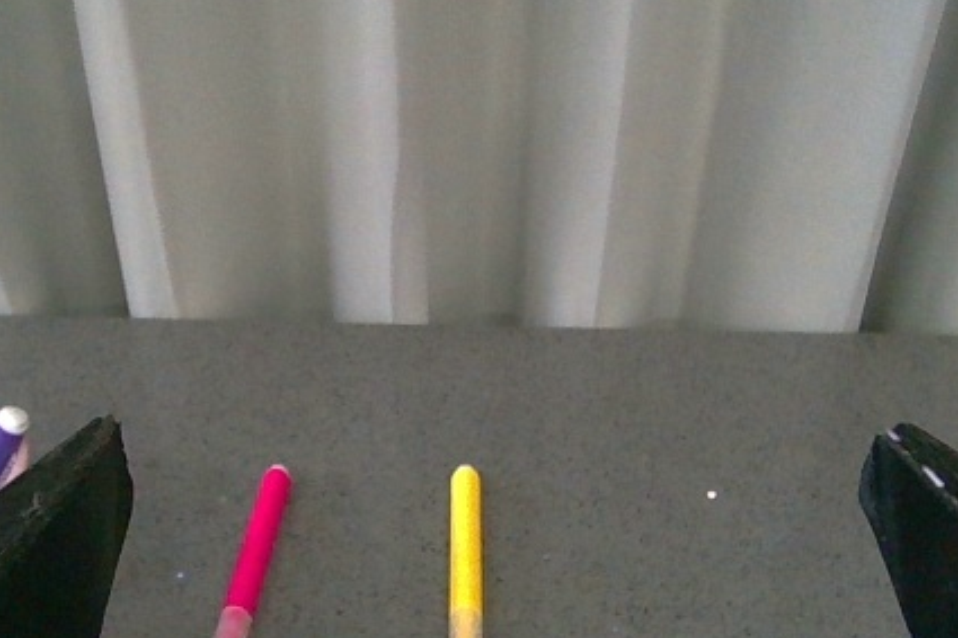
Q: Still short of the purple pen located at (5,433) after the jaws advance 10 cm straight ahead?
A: Yep.
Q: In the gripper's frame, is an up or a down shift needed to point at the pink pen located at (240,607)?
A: Down.
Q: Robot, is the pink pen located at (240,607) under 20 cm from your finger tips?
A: Nope.
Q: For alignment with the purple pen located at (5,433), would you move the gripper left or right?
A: Left.
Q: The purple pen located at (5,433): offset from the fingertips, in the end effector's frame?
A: Left by 17.7 cm, down by 18.4 cm and forward by 20.7 cm.
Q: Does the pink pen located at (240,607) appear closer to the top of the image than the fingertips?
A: Nope.
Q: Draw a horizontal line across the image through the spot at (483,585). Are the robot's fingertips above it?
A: Yep.
